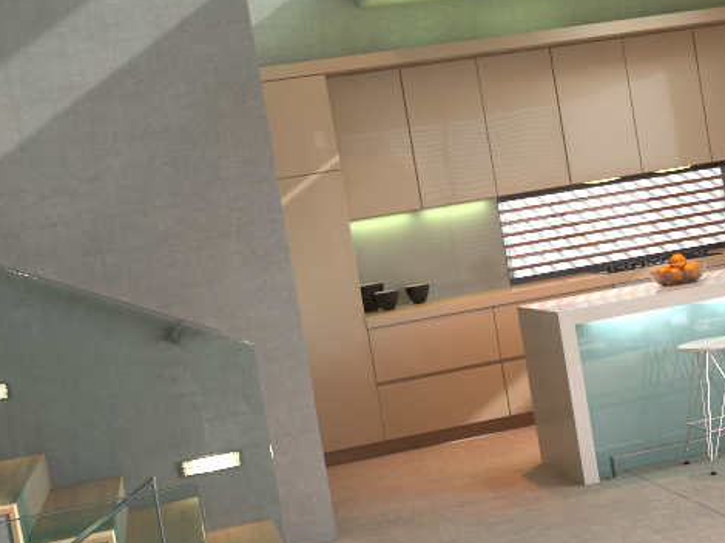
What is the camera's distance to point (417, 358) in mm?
8827

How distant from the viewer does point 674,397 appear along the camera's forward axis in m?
7.13

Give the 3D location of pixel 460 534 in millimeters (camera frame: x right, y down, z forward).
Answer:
(458, 1224, 6340)

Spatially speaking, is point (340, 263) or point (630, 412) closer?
point (630, 412)

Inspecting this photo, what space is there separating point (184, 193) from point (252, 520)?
1.88 meters

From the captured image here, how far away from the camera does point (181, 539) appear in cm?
316

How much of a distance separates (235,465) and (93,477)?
0.52m

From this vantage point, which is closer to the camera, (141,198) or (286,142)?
(141,198)

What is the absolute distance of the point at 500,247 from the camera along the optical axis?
31.3 ft

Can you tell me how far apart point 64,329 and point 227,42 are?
1972mm

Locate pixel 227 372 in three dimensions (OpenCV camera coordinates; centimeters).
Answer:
(-51, 39, 529)

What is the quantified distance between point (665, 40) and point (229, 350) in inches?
202

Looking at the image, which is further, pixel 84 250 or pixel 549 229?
pixel 549 229

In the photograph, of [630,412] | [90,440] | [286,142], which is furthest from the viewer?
[286,142]

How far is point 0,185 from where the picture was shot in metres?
6.45

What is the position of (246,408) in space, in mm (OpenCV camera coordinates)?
(-443, 524, 5304)

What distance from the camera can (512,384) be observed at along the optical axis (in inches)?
352

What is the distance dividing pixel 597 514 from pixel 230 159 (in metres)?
2.41

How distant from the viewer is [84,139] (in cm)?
650

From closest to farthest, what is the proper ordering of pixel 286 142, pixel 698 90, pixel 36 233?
pixel 36 233 < pixel 286 142 < pixel 698 90

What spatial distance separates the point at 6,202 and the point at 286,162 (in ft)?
8.34

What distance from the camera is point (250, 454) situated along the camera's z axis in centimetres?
531

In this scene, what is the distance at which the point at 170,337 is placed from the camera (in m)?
5.26
